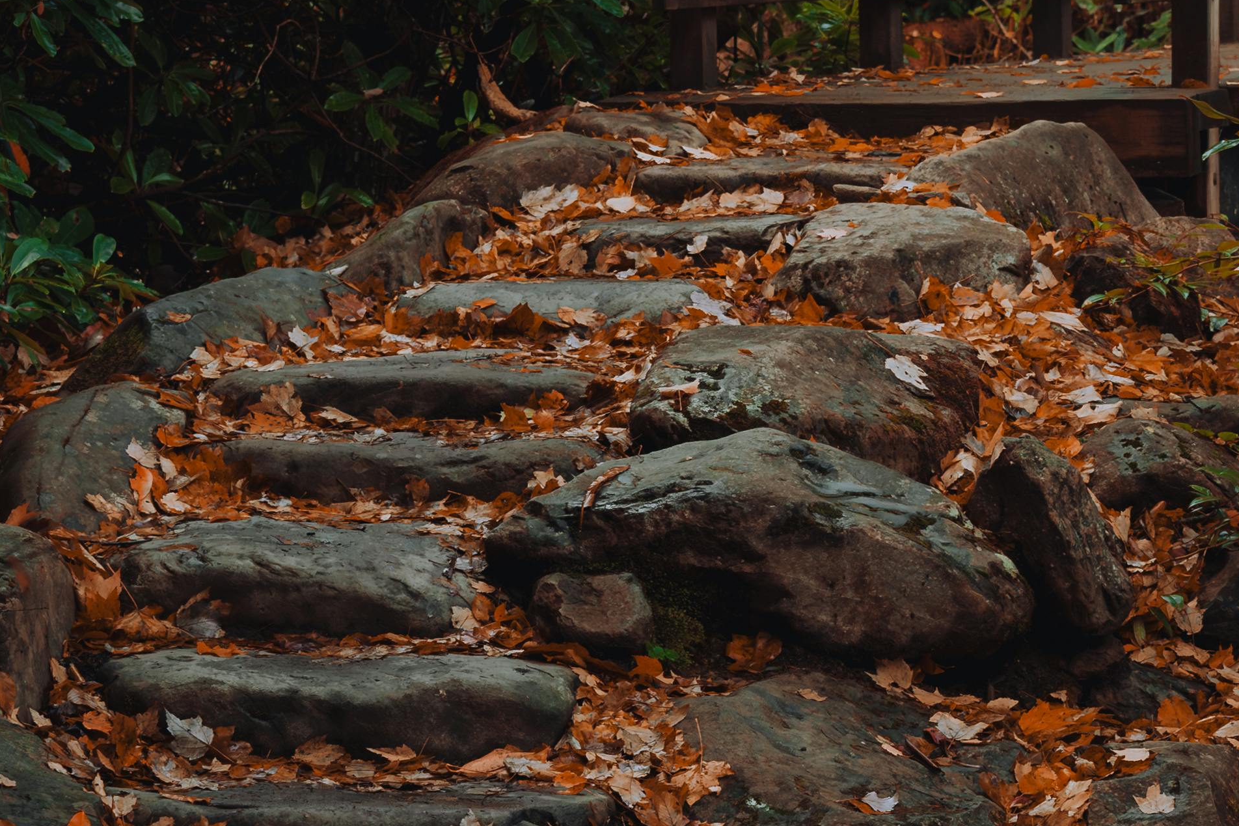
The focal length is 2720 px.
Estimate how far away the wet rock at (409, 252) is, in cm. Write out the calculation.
Endpoints: (353, 289), (477, 204)
True size ≈ 38.9 cm
Size in pixels = √((477 − 353)² + (289 − 204)²) = 150 px
Depth = focal length × true size / size in pixels = 2720 × 38.9 / 150 = 705.4 cm
